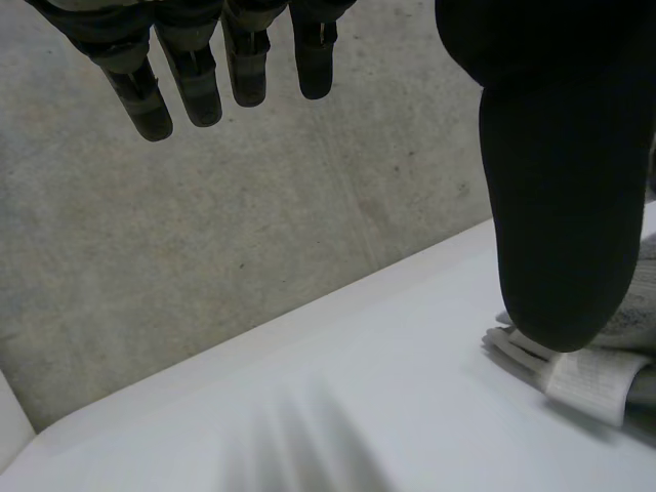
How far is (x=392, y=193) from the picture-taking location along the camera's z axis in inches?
27.66

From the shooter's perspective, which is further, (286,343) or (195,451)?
(286,343)

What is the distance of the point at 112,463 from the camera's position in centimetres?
37.0

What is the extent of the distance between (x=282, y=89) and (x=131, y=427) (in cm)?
51.8

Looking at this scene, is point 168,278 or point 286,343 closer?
point 286,343

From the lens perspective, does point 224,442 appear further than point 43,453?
No

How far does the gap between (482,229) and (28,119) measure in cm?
72.0

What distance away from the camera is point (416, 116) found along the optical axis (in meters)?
0.708

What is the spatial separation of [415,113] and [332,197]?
21.4 centimetres

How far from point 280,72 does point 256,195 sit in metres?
0.201

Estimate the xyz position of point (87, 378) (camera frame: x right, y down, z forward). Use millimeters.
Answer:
(-357, 192, 590)

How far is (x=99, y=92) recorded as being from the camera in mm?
577

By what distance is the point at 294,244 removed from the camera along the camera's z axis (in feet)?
2.172

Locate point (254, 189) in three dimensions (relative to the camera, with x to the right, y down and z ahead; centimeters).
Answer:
(-11.8, -9.6, 64.1)

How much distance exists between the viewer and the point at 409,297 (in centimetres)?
50.7

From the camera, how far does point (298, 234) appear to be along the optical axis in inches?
26.09

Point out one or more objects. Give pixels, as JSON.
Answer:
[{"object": "white label", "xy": [590, 385]}]

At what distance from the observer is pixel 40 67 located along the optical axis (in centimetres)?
55.7
